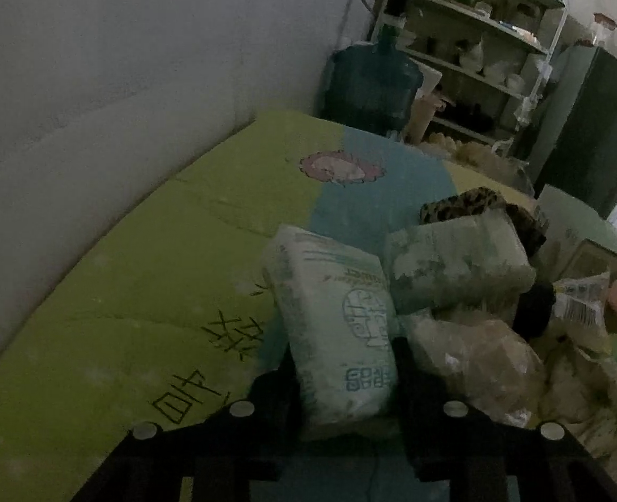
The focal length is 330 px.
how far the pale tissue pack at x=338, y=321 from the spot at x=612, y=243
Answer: 8.8 inches
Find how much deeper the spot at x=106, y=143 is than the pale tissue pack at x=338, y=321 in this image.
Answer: 2.8 inches
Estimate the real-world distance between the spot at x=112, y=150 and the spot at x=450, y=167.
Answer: 14.3 inches
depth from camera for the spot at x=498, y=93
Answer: 64.7 inches
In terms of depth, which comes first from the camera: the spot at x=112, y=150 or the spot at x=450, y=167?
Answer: the spot at x=112, y=150
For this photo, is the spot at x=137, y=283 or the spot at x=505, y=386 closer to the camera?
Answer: the spot at x=505, y=386
